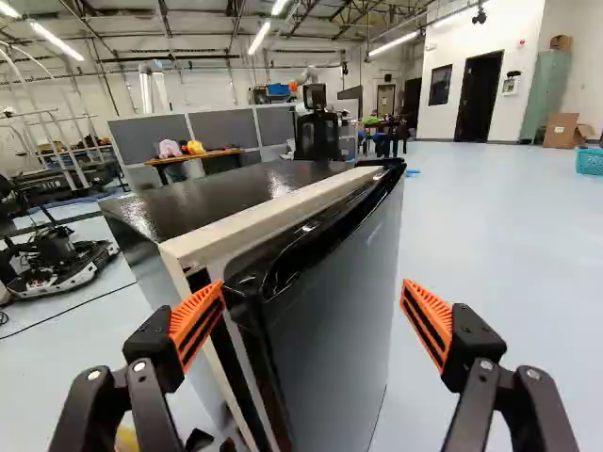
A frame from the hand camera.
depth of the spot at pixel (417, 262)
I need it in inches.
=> 58.7 inches.
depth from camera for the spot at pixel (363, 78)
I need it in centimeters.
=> 706.0 centimeters.
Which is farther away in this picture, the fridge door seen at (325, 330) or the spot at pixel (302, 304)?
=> The fridge door seen at (325, 330).
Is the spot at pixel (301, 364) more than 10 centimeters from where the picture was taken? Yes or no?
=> Yes.
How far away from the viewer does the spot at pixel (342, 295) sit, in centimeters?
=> 30.1 centimeters.
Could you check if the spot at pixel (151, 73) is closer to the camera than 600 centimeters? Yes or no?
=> Yes.
